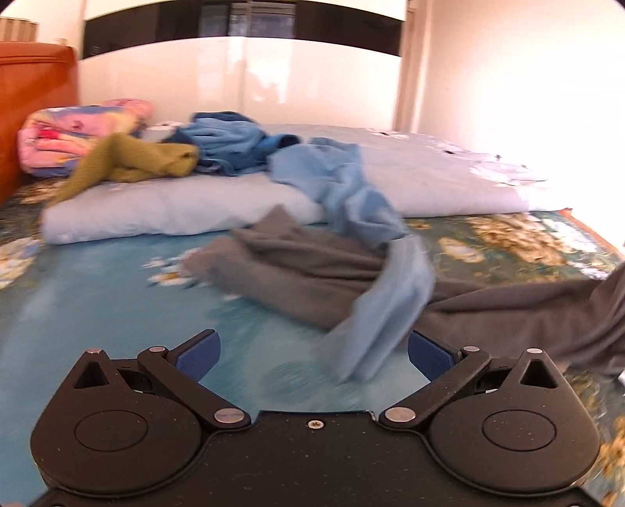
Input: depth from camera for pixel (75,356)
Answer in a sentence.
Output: The camera sees pixel (75,356) at a depth of 0.21 m.
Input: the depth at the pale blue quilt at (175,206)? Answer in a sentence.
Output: From the viewpoint of this photo, the pale blue quilt at (175,206) is 0.42 m away.
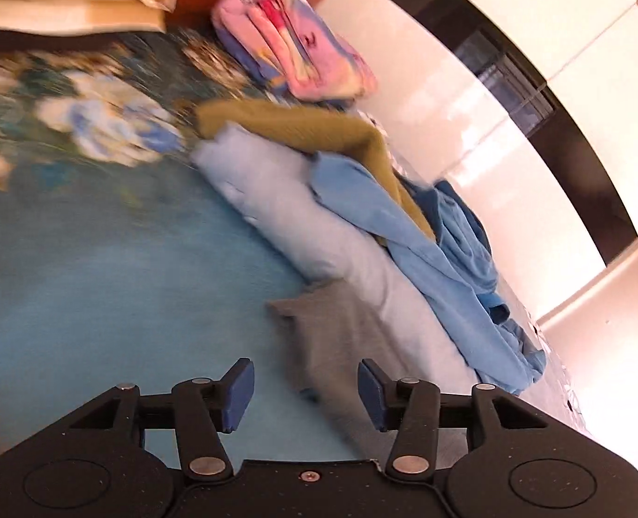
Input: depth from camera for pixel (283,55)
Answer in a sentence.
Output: The camera sees pixel (283,55) at a depth of 0.77 m.
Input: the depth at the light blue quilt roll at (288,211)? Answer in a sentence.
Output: From the viewpoint of this photo, the light blue quilt roll at (288,211) is 0.36 m away.
